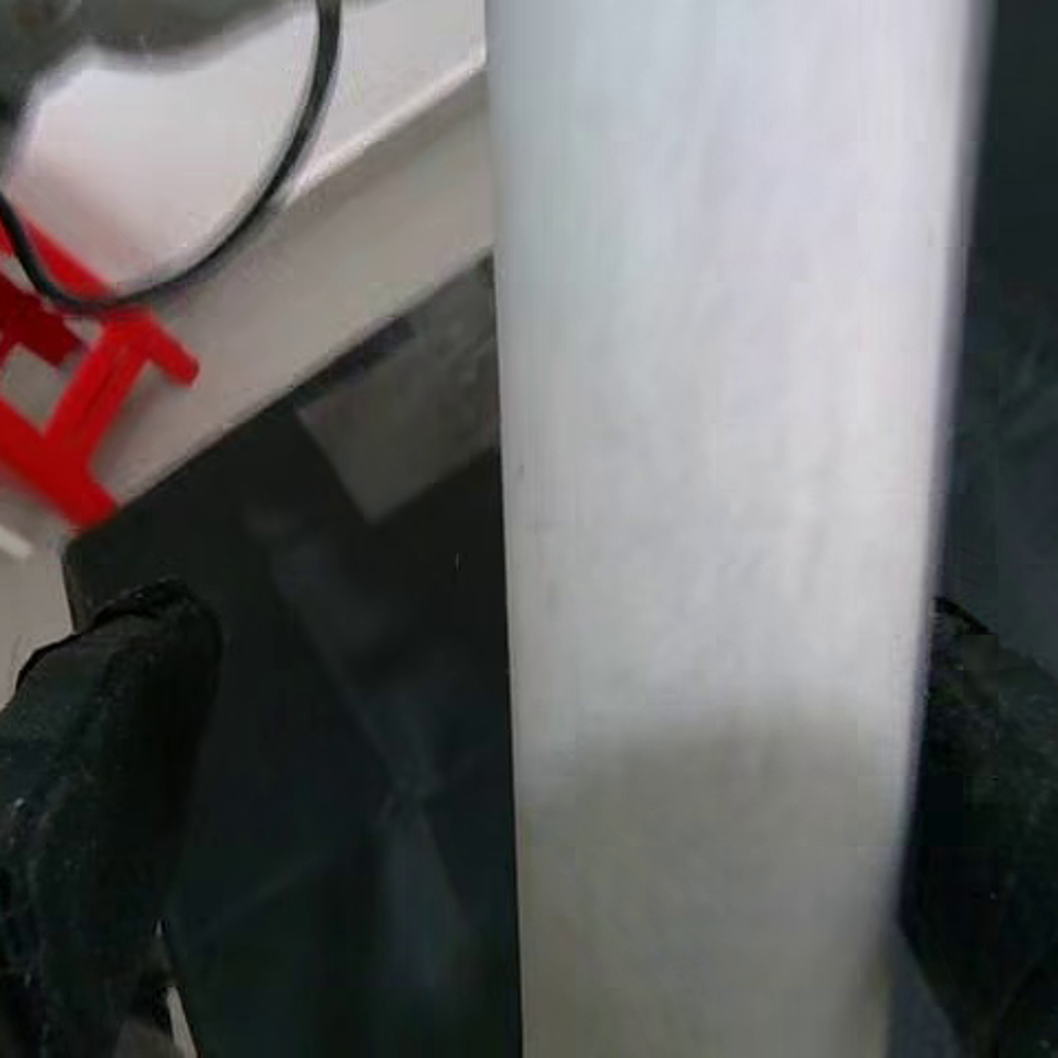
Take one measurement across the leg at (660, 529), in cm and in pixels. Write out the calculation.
Real span ≈ 3.3 cm
Opposite edges: (505, 529), (937, 529)
Apparent span = 937 - 505 = 432 px
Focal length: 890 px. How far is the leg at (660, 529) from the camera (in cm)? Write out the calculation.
Depth = focal length × real span / apparent span = 890 × 3.3 / 432 = 6.8 cm
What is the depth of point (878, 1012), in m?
0.070
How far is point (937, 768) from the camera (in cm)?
7.5
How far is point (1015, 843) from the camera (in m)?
0.066
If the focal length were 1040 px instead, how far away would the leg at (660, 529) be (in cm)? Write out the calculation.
Depth = focal length × real span / apparent span = 1040 × 3.3 / 432 = 7.9 cm
